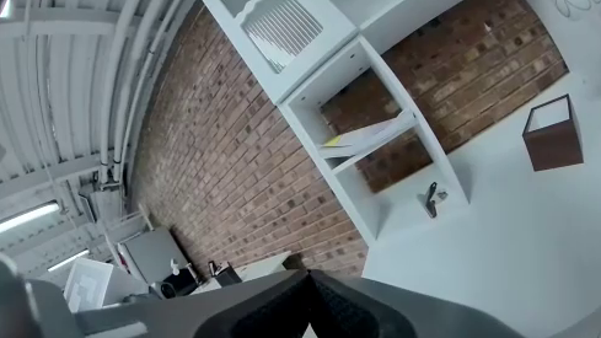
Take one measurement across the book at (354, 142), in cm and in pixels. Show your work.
True size ~ 25.1 cm
Opposite edges: (321, 155), (414, 120)
Size in the image = sqrt((414 - 321)**2 + (155 - 120)**2) = 99 px
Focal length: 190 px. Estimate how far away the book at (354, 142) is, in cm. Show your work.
Depth = focal length * true size / size in the image = 190 * 25.1 / 99 = 48.2 cm
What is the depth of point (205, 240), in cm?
153.8
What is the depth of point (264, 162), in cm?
100.8
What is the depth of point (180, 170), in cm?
141.3
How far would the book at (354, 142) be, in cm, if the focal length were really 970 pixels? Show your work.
Depth = focal length * true size / size in the image = 970 * 25.1 / 99 = 245.9 cm
